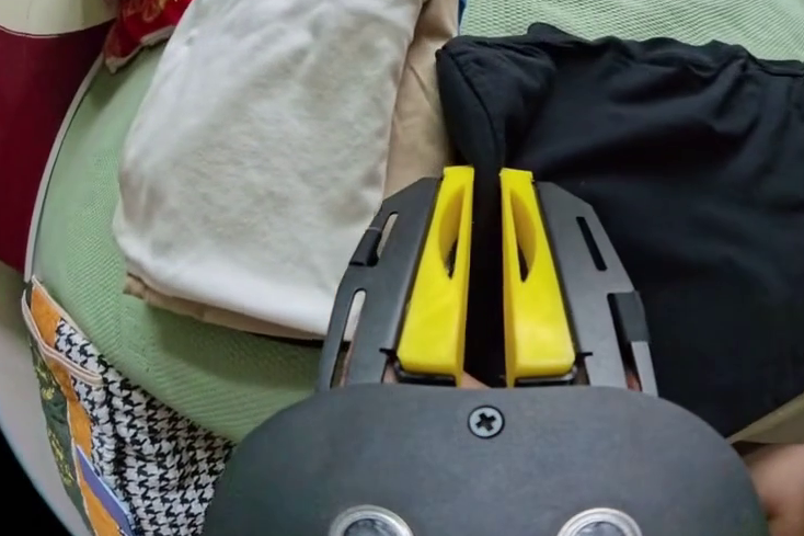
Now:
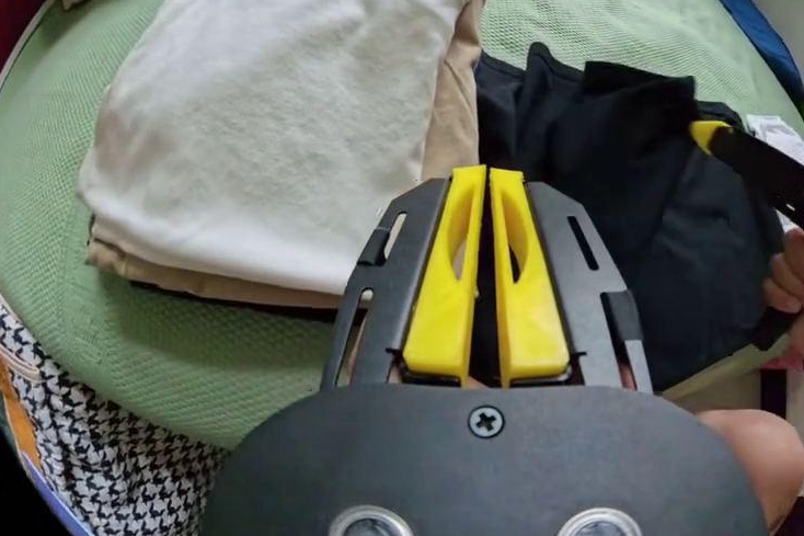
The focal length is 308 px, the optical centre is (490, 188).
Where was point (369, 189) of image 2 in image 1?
[326, 221]
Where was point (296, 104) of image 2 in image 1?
[252, 146]
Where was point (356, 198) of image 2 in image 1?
[314, 232]
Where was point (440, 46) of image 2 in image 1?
[392, 53]
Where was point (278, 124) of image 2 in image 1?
[238, 168]
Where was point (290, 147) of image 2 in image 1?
[250, 188]
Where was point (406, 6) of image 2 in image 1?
[350, 19]
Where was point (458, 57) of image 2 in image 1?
[424, 59]
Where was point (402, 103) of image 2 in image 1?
[351, 126]
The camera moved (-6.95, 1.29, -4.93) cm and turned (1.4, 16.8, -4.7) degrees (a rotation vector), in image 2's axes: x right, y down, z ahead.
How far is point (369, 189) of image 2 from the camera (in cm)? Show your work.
Match in image 1: (326, 221)
Lens distortion: too large to triangulate
Estimated depth ≈ 18.0 cm
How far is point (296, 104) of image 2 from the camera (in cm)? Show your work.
Match in image 1: (252, 146)
Lens distortion: too large to triangulate
Estimated depth ≈ 15.7 cm
